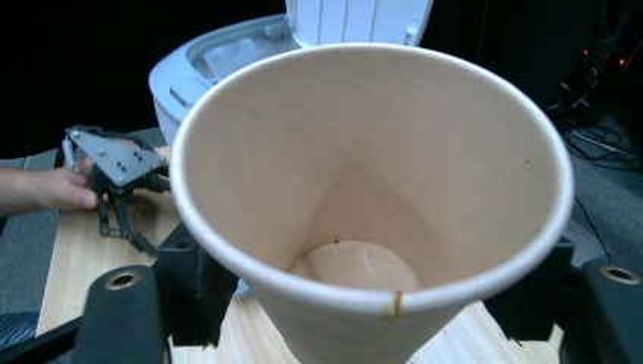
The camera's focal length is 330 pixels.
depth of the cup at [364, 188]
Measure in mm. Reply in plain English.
Looks like 130 millimetres.
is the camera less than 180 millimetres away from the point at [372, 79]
Yep.
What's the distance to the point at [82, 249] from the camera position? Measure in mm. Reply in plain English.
I'd say 431 millimetres.
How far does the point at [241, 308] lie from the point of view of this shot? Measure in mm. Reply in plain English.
That's 373 millimetres.
